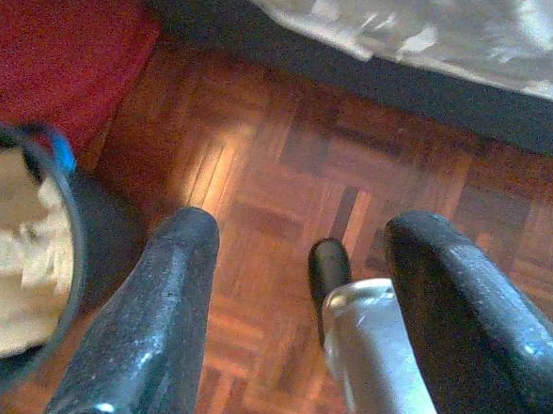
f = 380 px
Give the depth of the spot at pixel x=159, y=236 relative to the camera. (Unit: centimeters) Just the number.
8.0

Does the camera see the spot at pixel x=219, y=150 at a greater distance than the spot at pixel x=2, y=59?
yep

Is the spot at pixel x=235, y=329 at less than 40 centimetres from the camera?
nope

